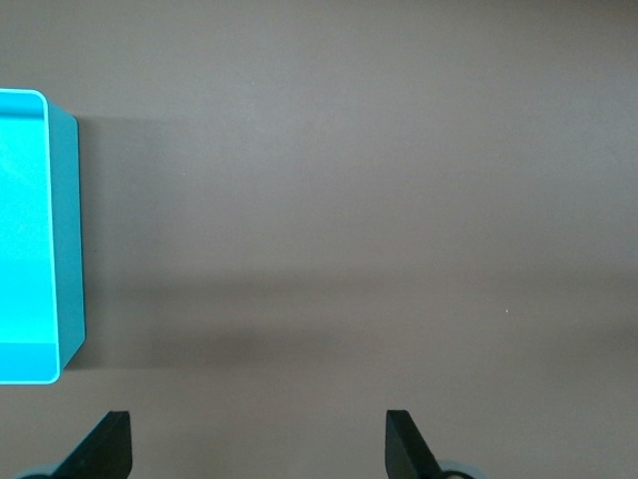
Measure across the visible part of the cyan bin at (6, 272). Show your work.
Physical span: about 31.7 cm
Edges: (6, 89), (6, 383)
Span in the image = 383 - 89 = 294 px
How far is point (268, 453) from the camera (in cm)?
63.3
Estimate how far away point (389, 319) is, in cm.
61.0
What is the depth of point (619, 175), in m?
0.597
